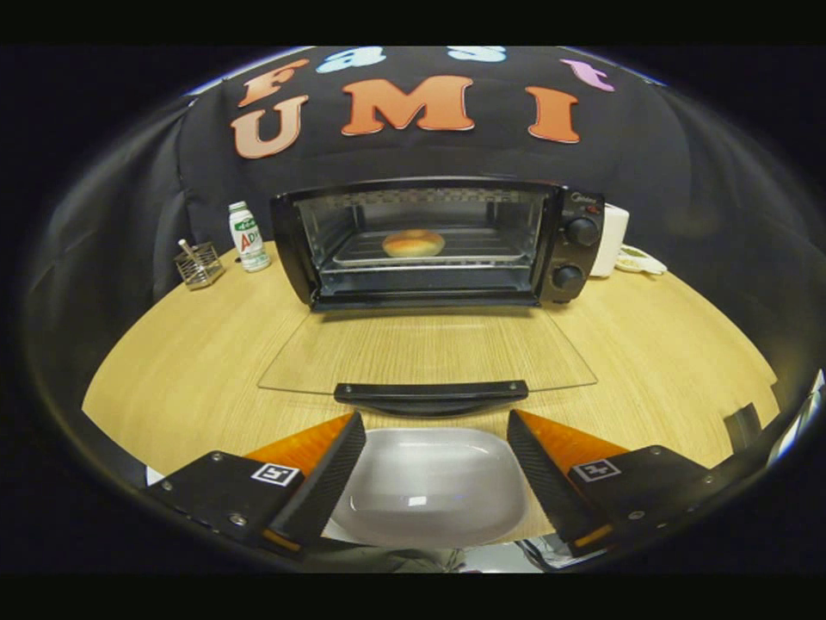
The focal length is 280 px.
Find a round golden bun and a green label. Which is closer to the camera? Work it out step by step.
Round golden bun: at (413, 244), depth ≈ 32.0 cm
Green label: at (249, 237), depth ≈ 46.4 cm
Comparison: 32.0 < 46.4
Closer: round golden bun
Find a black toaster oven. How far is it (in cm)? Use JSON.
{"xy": [578, 250], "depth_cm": 27.5}
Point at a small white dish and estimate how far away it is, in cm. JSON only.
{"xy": [641, 260], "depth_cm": 51.2}
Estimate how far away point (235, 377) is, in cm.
25.2
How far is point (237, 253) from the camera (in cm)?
62.8
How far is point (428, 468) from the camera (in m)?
0.182
